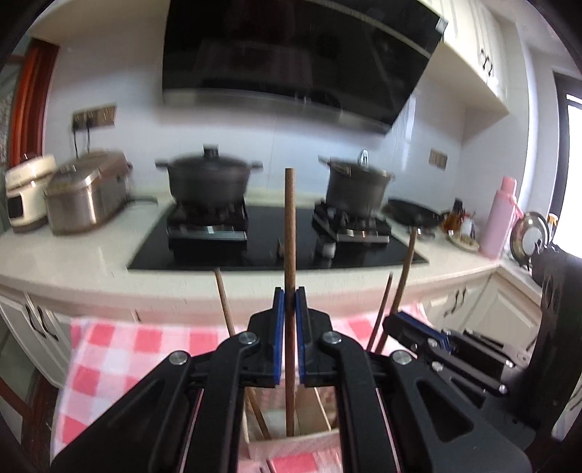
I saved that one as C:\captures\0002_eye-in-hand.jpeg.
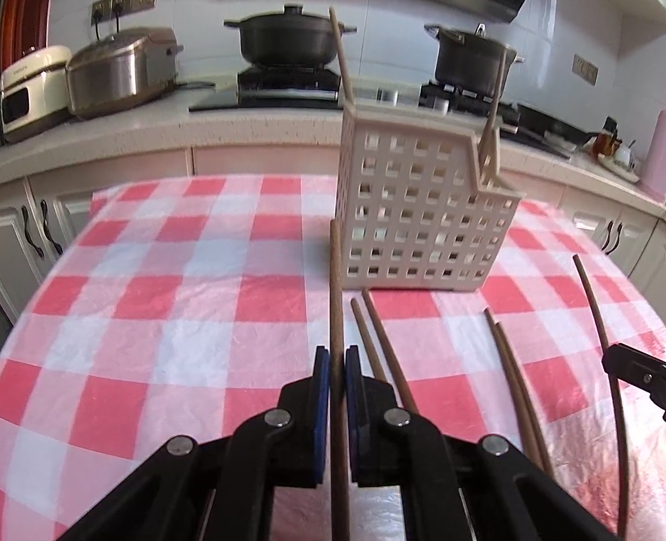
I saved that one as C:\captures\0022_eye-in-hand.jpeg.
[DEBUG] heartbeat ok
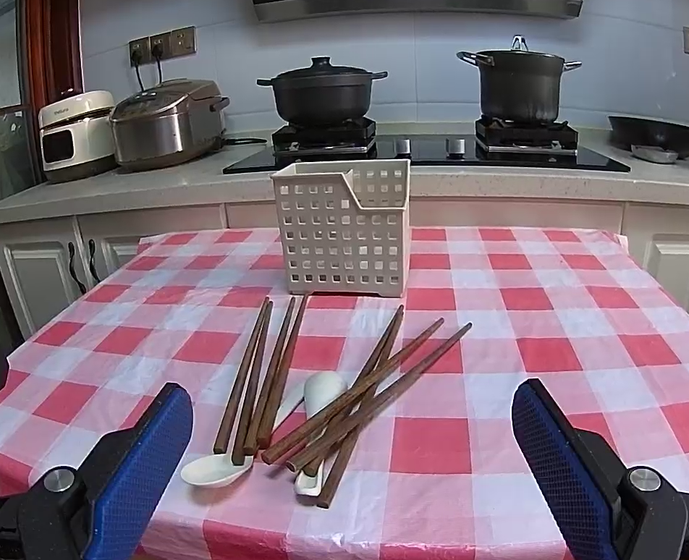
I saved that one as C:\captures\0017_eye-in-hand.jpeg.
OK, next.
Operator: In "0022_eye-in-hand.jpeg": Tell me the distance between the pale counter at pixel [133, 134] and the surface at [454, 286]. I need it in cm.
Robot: 47.7 centimetres
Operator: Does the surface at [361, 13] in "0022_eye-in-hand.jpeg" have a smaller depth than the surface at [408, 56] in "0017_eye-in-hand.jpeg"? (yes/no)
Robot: yes
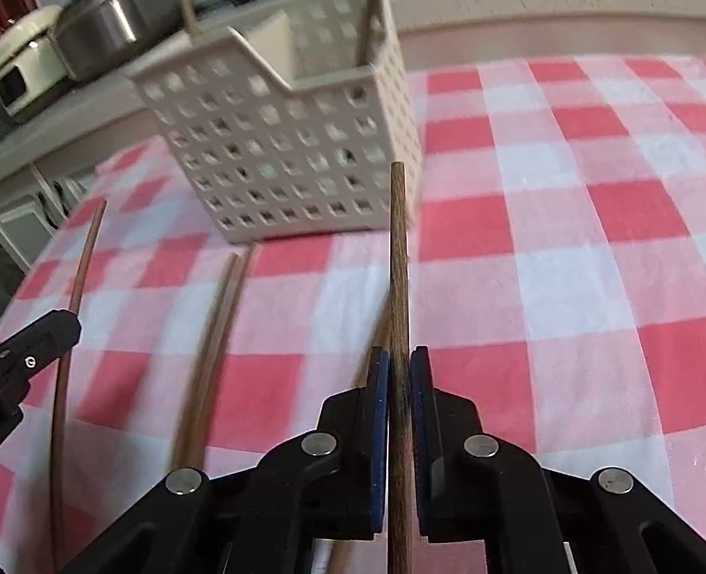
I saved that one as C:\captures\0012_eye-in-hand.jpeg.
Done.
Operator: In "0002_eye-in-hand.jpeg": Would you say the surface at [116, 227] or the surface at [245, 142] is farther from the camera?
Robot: the surface at [245, 142]
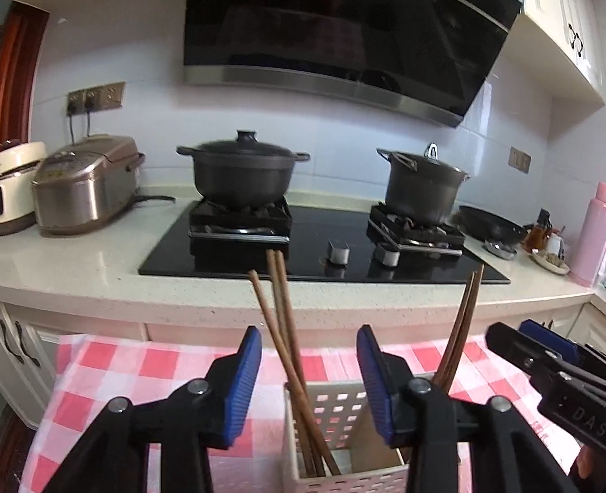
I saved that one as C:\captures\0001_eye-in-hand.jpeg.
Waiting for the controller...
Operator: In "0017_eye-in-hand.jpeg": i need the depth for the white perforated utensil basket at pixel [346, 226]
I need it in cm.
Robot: 49.0 centimetres
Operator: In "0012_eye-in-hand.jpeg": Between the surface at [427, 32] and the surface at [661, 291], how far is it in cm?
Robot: 36.0 centimetres
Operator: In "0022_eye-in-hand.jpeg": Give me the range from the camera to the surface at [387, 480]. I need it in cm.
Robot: 6.0 centimetres
